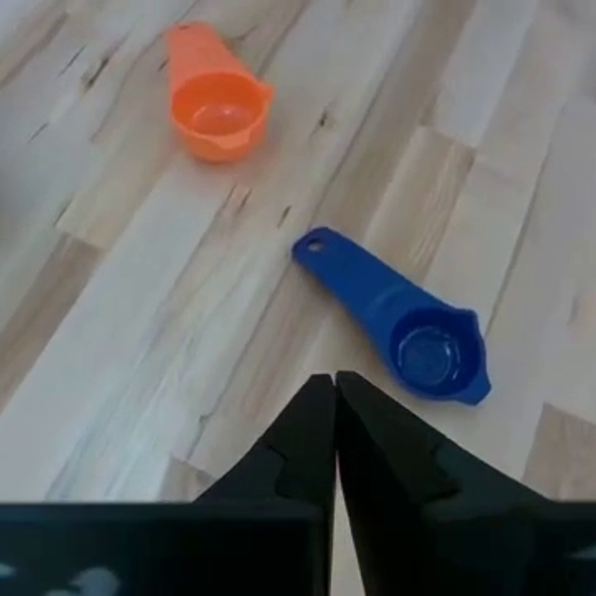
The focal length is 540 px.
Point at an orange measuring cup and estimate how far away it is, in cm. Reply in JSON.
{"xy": [221, 98], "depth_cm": 34.5}
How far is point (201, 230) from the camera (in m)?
0.33
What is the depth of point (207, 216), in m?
0.33
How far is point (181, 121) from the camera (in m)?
0.33
